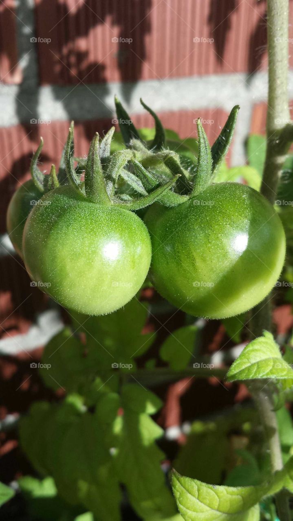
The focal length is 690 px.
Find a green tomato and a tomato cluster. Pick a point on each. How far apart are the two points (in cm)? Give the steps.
Green tomato: pixel (216, 250), depth ≈ 19.8 cm
Tomato cluster: pixel (172, 235), depth ≈ 20.4 cm
Offset across the image ≈ 1.3 cm
Depth offset = 20.4 - 19.8 = 0.6 cm
Distance = sqrt(offset across the image^2 + depth offset^2) = sqrt(1.3^2 + 0.6^2) = 1.4 cm
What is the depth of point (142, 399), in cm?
28.0
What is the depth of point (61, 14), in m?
0.29
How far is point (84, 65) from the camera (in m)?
0.30
